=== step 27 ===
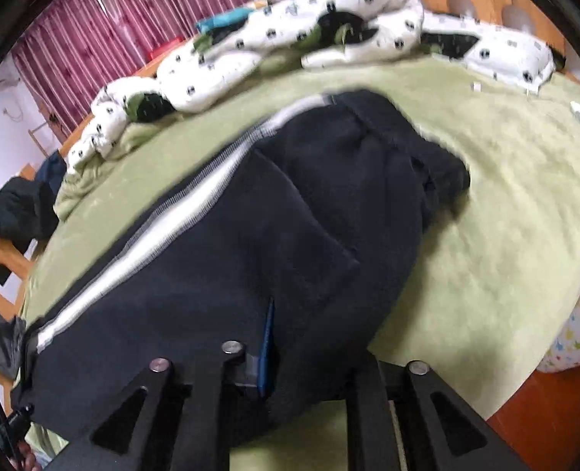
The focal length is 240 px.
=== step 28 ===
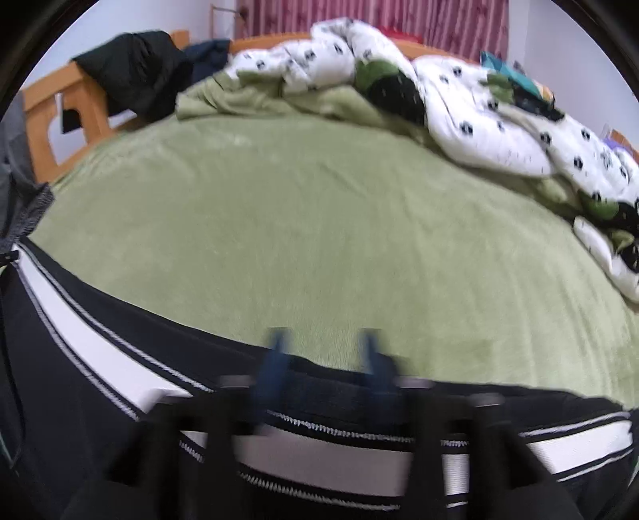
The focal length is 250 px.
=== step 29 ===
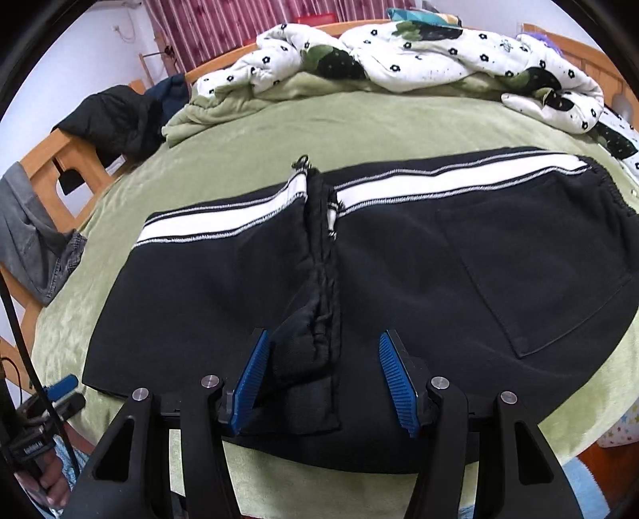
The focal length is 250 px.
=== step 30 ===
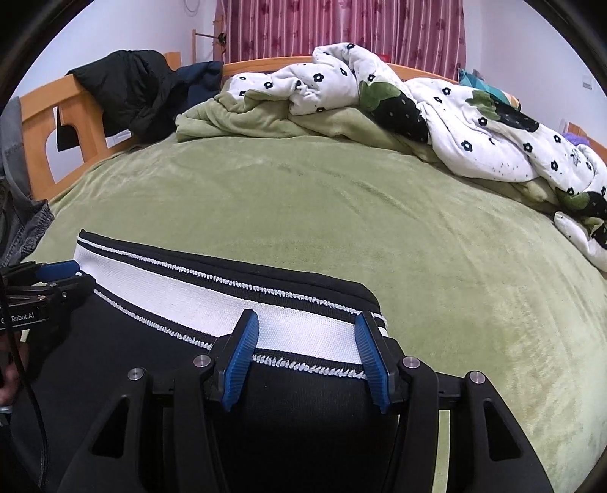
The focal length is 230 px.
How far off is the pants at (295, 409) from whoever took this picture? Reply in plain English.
The distance from the camera to the pants at (295, 409) is 84 millimetres.
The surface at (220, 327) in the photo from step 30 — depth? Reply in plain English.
The camera is separated from the surface at (220, 327) in the photo from step 30 by 110 millimetres.
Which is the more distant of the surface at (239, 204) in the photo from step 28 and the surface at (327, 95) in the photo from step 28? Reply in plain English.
Measured from the camera, the farther of the surface at (239, 204) in the photo from step 28 and the surface at (327, 95) in the photo from step 28 is the surface at (327, 95) in the photo from step 28.
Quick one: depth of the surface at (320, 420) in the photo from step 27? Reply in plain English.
Seen from the camera, the surface at (320, 420) in the photo from step 27 lies at a depth of 98 millimetres.
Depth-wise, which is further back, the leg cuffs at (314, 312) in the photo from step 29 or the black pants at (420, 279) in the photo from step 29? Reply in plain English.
Comparing how far the leg cuffs at (314, 312) in the photo from step 29 and the black pants at (420, 279) in the photo from step 29 are from the camera, the farther is the black pants.
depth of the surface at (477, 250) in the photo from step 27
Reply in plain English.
The surface at (477, 250) in the photo from step 27 sits 123 millimetres from the camera.
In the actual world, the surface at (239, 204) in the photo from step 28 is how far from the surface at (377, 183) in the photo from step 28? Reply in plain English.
The surface at (239, 204) in the photo from step 28 and the surface at (377, 183) in the photo from step 28 are 176 millimetres apart.
